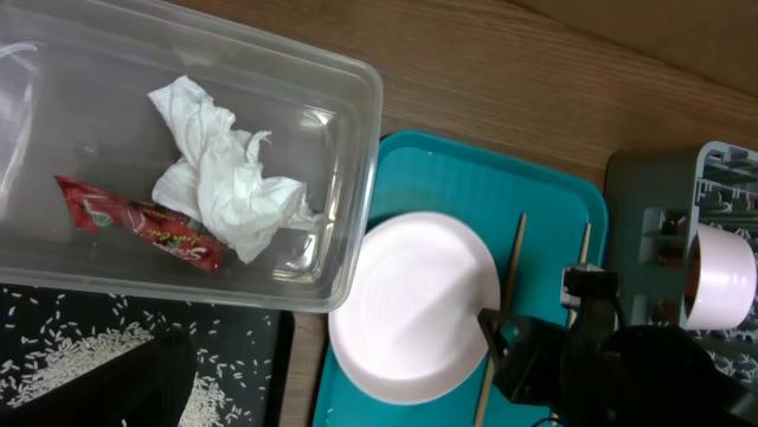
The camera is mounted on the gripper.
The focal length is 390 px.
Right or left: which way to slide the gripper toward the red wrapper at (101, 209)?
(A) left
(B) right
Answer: A
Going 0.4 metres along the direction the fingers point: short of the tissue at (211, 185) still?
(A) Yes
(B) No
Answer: B
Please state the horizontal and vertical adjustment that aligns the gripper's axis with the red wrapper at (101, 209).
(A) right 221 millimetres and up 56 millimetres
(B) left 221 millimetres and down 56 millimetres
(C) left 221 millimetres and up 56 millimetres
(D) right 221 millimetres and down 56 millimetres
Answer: B
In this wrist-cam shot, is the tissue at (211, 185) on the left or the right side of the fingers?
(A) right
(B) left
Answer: B
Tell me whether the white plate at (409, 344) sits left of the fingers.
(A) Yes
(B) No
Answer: B
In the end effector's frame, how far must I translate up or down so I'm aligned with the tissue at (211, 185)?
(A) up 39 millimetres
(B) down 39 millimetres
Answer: B
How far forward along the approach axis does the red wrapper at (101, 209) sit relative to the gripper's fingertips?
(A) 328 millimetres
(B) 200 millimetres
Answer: B
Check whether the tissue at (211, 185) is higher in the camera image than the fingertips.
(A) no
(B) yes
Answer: B
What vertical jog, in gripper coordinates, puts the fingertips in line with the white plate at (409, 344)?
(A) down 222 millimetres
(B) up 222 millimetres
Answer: A
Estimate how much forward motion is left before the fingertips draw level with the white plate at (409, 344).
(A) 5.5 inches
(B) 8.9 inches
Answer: B
